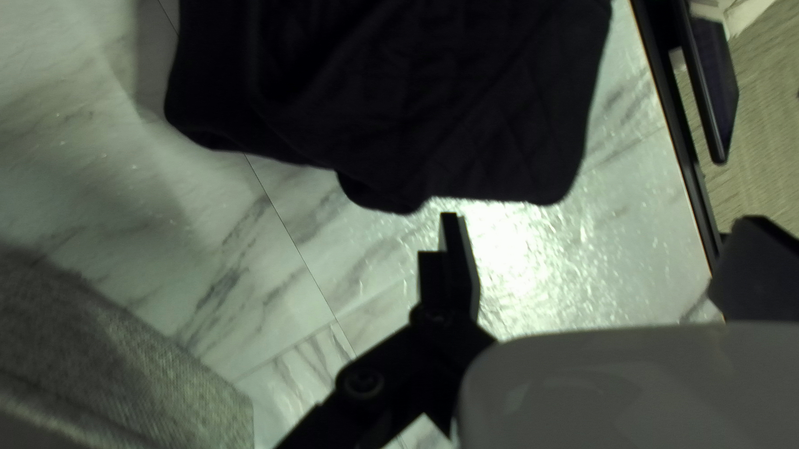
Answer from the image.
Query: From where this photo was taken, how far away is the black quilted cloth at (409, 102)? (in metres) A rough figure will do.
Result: 0.20 m
